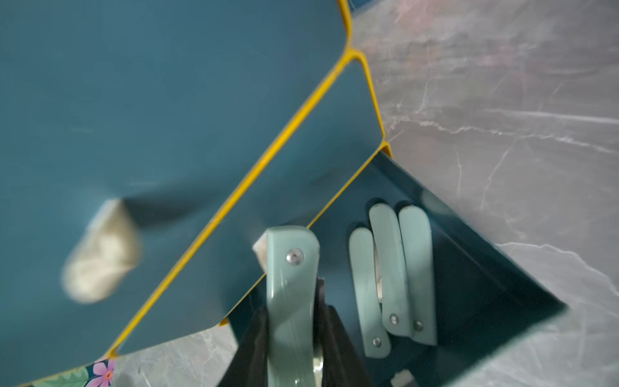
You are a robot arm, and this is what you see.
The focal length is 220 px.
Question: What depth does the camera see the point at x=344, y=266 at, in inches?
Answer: Around 8.2 in.

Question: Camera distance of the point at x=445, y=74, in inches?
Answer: Around 8.3 in.

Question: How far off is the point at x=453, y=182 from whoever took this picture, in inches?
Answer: Around 7.3 in.

